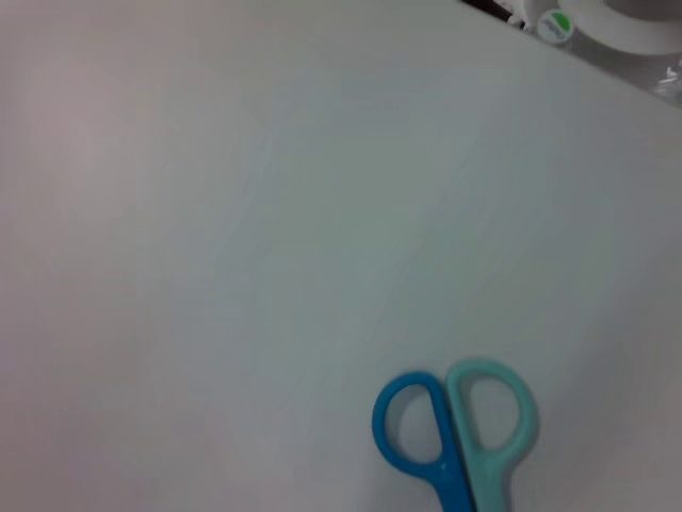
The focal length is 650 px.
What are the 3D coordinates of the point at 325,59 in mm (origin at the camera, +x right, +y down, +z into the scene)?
(-3, -73, 239)

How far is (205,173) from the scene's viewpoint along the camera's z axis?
0.24 m

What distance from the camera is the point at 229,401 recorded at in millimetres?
234

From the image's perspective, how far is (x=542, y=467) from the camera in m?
0.22

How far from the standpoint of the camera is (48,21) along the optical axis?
25.6cm

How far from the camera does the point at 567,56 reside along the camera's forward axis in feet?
0.75

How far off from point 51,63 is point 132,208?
6.7 centimetres

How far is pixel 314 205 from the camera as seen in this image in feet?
0.77

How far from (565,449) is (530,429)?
13mm

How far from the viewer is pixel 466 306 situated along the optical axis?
22.5cm

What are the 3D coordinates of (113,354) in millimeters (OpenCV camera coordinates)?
(-81, 35, 241)

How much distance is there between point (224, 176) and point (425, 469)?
4.95 inches

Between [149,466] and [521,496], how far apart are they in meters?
0.13

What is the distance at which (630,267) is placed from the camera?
0.22 metres

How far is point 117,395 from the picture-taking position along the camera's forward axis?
0.24 meters

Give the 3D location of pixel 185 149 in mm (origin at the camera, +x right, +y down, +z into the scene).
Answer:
(-55, -41, 244)

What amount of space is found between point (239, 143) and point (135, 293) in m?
0.07

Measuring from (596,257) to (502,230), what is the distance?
0.105 ft
